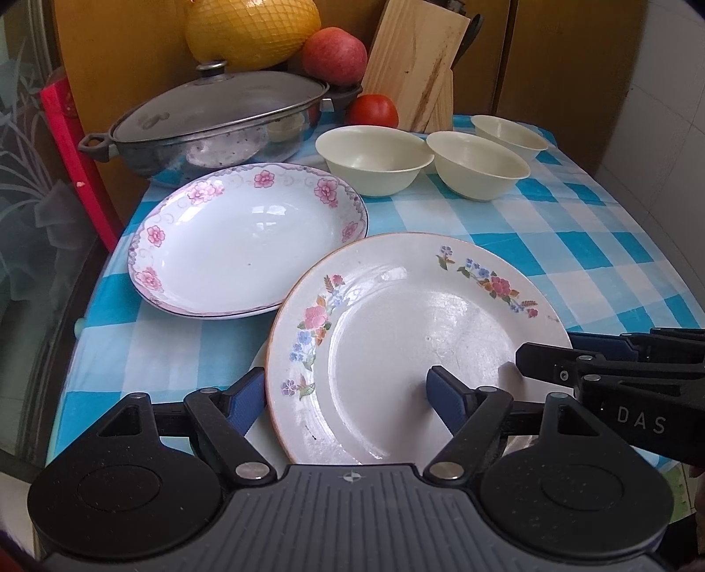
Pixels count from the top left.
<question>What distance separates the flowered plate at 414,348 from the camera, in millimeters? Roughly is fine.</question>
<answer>Around 173 millimetres</answer>
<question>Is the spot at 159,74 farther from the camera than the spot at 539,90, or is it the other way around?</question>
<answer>The spot at 539,90</answer>
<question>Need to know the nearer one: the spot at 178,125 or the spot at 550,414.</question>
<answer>The spot at 550,414</answer>
